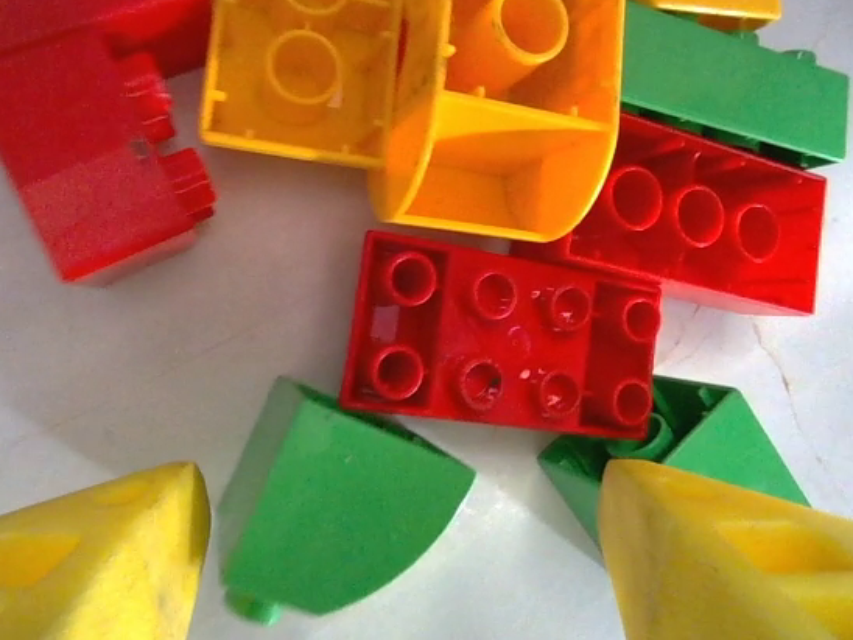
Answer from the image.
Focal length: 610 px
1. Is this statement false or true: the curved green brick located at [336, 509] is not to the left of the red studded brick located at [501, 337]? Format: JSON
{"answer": "false"}
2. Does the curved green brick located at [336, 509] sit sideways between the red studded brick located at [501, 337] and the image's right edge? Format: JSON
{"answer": "no"}
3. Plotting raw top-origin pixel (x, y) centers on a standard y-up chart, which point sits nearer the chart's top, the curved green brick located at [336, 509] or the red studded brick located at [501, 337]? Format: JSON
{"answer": "the curved green brick"}
